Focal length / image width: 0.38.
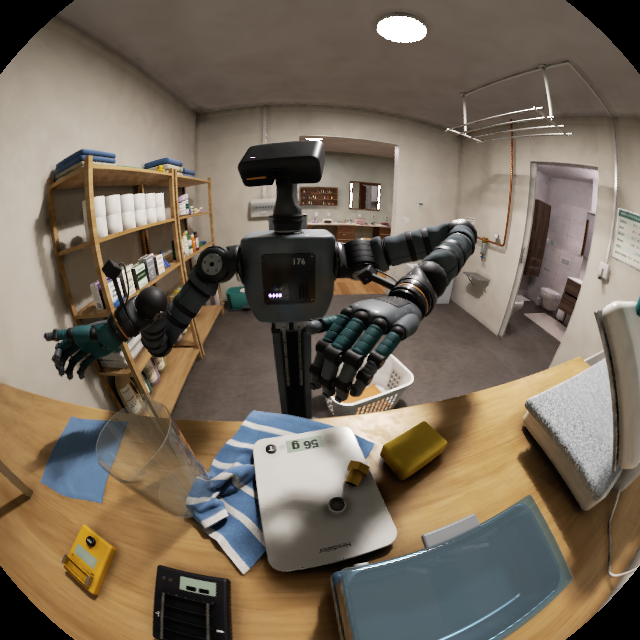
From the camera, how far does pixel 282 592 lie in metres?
0.156

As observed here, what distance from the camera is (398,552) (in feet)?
0.669

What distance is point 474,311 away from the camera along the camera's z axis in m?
2.844

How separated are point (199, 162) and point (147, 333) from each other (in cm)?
294.6

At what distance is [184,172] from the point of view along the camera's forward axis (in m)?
1.622

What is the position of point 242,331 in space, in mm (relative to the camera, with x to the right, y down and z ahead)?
(-818, 121, 2476)

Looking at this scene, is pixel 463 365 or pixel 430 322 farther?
pixel 430 322

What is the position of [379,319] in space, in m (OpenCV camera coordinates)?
(0.060, -0.001, 0.240)

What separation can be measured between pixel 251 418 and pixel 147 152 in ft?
7.203

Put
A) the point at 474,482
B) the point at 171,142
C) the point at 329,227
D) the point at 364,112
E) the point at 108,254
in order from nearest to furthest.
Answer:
the point at 474,482 → the point at 108,254 → the point at 171,142 → the point at 364,112 → the point at 329,227

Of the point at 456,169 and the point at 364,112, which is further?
the point at 456,169

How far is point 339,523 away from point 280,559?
92 mm

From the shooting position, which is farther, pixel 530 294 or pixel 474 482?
pixel 530 294

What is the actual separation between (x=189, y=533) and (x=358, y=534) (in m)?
0.234

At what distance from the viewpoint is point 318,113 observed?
2.196m

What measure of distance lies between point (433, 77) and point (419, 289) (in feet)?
7.807

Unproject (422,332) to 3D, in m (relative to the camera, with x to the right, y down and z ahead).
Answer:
(1.122, 0.137, 2.499)

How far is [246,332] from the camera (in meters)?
2.459

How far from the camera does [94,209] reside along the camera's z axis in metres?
0.630

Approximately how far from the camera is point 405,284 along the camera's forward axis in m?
0.310

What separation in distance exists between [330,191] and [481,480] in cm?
603.4

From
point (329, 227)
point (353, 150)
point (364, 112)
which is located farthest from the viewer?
point (329, 227)

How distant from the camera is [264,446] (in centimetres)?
34.8
